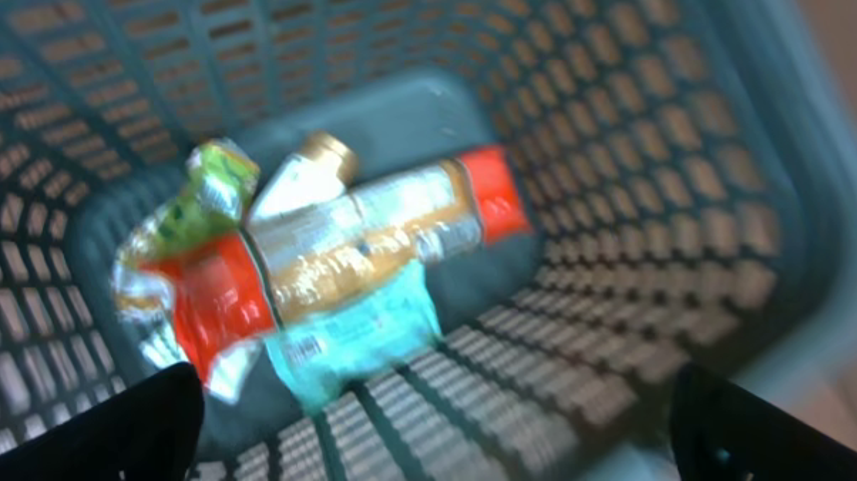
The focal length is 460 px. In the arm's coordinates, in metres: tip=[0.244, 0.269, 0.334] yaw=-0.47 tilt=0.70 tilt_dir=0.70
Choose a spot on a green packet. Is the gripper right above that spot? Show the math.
Green packet: at (346, 345)
Spot straight below the gripper: (313, 331)
Offset right in the picture ≈ 0.026 m
Offset up in the picture ≈ -0.011 m
Picture right, in the arm's axes = (cos(yaw), sin(yaw)) = (cos(-0.47), sin(-0.47)) = (0.892, -0.453)
Picture up, in the arm's axes = (-sin(yaw), cos(yaw)) = (0.453, 0.892)
Move = offset right × picture right + offset up × picture up = 0.026 × (0.892, -0.453) + (-0.011) × (0.453, 0.892) = (0.018, -0.022) m
New position = tip + move = (0.244, 0.269) + (0.018, -0.022) = (0.262, 0.247) m
Length of the move = √(0.018² + (-0.022)²) = 0.028 m
Lined up (within 0.02 m)? 0.028 ≥ 0.02, so no
